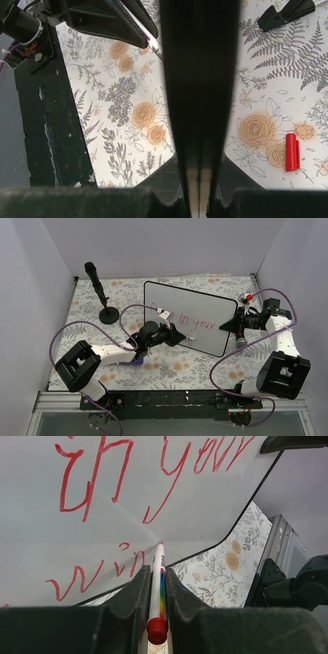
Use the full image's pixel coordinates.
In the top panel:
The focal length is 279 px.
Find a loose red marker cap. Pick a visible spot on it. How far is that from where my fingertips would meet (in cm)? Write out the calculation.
Where the fingertips would meet: pixel (201, 141), depth: about 14.9 cm
Loose red marker cap: pixel (292, 151), depth: about 30.2 cm
Ahead = object depth - fingertip depth = 30.2 - 14.9 = 15.3 cm
Right of the fingertips: about 9.7 cm
Down from the fingertips: about 3.2 cm
Distance = sqrt(ahead^2 + right^2 + down^2) = sqrt(15.3^2 + 9.7^2 + 3.2^2) = 18.4 cm
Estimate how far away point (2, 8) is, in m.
0.506
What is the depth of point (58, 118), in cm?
48.7
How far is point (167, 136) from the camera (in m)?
0.383
